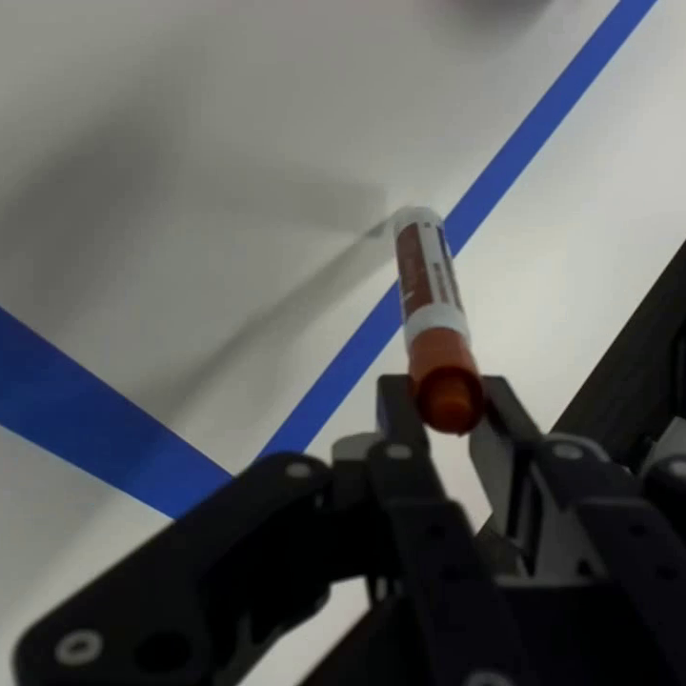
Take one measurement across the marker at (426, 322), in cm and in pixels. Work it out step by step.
Actual span: about 1.7 cm
Edge pixels: (403, 328), (465, 313)
Span in pixels = sqrt((465 - 403)^2 + (328 - 313)^2) = 64 px
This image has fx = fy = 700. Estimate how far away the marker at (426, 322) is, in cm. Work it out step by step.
Distance from the camera = focal length * actual span / span in pixels = 700 * 1.7 / 64 = 18.6 cm
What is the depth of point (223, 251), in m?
0.205
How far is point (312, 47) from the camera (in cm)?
19.5
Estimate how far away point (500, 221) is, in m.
0.304
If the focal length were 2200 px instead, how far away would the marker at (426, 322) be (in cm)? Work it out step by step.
Distance from the camera = focal length * actual span / span in pixels = 2200 * 1.7 / 64 = 58.4 cm
